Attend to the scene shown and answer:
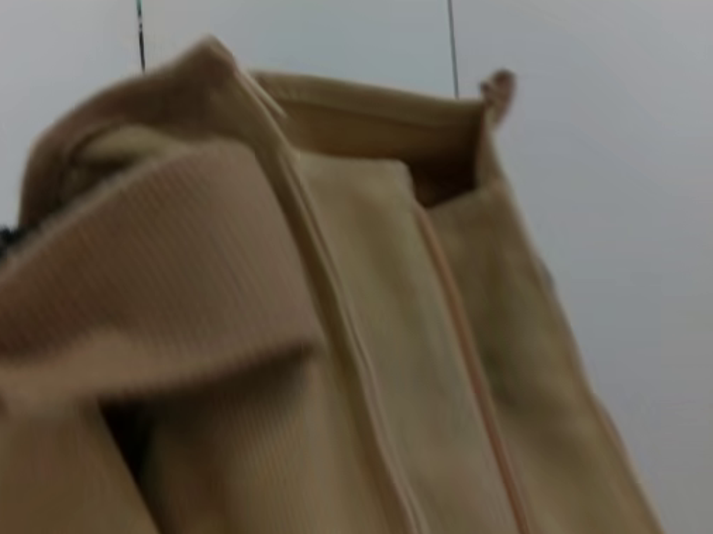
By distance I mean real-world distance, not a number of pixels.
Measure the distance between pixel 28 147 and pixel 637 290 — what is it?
22.32 inches

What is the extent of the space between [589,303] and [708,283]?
0.076 m

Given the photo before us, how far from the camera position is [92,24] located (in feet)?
2.829

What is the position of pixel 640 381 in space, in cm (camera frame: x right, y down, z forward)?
(18.1, 7.3, 53.5)

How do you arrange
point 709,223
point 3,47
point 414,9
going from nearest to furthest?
point 709,223, point 414,9, point 3,47

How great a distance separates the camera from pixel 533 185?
0.582 meters

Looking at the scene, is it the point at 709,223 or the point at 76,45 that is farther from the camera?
the point at 76,45

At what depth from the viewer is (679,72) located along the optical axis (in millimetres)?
524

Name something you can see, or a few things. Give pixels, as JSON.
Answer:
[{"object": "bag", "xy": [362, 407]}]

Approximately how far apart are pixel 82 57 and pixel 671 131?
57.7 centimetres

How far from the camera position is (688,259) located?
519mm

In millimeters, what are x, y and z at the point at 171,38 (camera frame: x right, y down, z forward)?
(-182, -225, 861)

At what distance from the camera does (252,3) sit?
781mm

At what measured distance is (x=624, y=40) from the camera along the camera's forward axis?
0.545 m

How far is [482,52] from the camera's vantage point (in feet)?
2.003

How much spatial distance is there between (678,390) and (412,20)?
334 mm

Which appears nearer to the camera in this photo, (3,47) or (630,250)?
(630,250)

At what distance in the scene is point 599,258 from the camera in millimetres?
552
